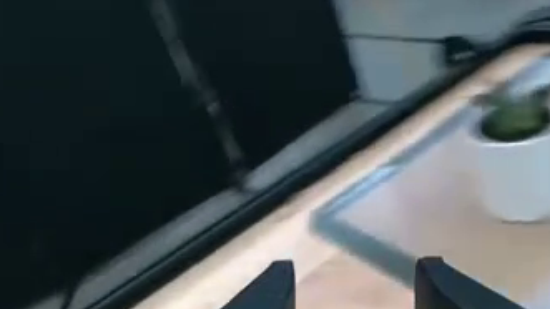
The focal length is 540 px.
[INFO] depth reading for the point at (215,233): 1.8 feet.
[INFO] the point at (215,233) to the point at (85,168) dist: 5.7 feet.
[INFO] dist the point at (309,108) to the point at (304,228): 7.2 feet.
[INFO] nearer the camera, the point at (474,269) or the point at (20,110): The point at (474,269).
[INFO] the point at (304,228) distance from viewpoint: 1.7 feet.
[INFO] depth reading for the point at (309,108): 8.9 feet.
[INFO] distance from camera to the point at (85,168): 7.0 feet.
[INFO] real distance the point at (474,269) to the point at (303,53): 7.5 feet.
